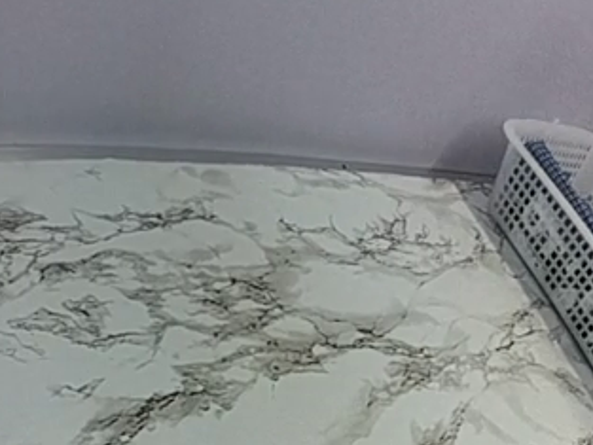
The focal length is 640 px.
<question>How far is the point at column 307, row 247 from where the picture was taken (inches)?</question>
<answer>about 22 inches</answer>
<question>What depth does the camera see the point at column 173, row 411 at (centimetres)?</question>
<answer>about 39 centimetres</answer>
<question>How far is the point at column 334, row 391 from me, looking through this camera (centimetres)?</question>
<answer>about 46 centimetres</answer>
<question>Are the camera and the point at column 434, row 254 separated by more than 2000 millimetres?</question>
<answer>nope</answer>
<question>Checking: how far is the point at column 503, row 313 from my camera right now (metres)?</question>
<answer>about 0.61 metres</answer>
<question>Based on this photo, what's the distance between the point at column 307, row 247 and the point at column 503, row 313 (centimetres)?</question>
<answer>about 21 centimetres</answer>
